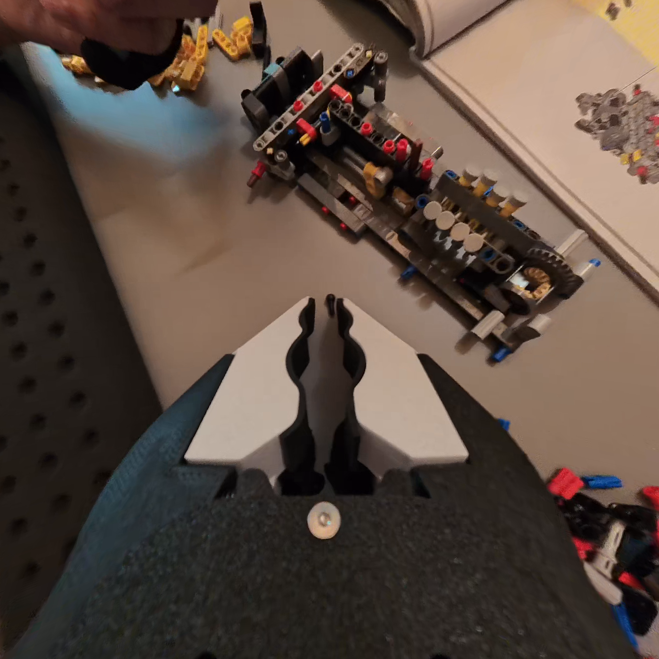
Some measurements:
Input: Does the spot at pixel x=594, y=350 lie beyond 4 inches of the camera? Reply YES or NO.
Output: YES
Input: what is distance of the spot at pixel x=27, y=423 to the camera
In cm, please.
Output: approximately 14.7 centimeters
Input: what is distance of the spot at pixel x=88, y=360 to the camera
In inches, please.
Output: approximately 6.0 inches
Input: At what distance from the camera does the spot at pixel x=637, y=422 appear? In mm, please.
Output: approximately 134 millimeters
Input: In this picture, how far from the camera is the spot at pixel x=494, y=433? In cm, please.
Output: approximately 6.9 centimeters
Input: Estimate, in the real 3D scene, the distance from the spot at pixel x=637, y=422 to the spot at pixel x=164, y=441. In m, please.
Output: approximately 0.201 meters
